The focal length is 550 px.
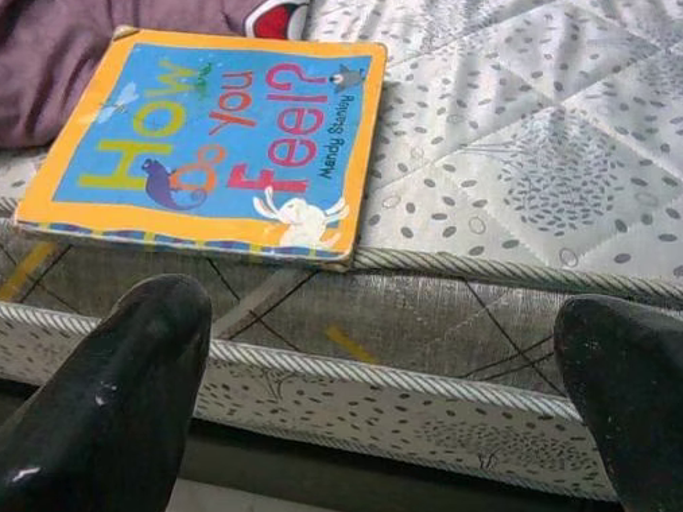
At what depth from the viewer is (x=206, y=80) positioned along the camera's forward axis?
1.174 ft

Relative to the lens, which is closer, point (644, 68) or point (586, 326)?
point (586, 326)

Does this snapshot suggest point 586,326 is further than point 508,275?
No

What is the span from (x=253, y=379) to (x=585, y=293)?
0.205 meters

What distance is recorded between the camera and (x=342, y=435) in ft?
1.310

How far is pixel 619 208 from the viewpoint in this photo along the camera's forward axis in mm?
291

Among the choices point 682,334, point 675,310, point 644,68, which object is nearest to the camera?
point 682,334

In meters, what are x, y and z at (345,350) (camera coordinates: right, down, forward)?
(0.002, 0.054, 0.308)

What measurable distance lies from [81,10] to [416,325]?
318 mm

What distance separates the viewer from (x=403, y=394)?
0.324 metres

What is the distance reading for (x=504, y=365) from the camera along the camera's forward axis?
0.932ft

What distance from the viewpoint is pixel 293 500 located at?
59.6cm

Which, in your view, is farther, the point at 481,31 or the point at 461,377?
the point at 481,31

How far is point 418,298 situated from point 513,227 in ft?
0.213

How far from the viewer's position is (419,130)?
0.349m

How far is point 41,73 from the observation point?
360 mm

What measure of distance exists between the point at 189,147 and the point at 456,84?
0.183 m

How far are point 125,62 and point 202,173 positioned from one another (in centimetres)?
11.8

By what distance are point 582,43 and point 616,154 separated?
12.1 cm

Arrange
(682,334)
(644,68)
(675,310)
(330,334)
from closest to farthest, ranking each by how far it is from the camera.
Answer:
(682,334) < (675,310) < (330,334) < (644,68)

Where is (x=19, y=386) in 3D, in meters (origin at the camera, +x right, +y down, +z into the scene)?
(-0.290, 0.117, 0.492)

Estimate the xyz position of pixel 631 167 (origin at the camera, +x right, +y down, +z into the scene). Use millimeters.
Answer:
(165, -50, 309)

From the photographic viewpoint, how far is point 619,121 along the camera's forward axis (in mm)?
335
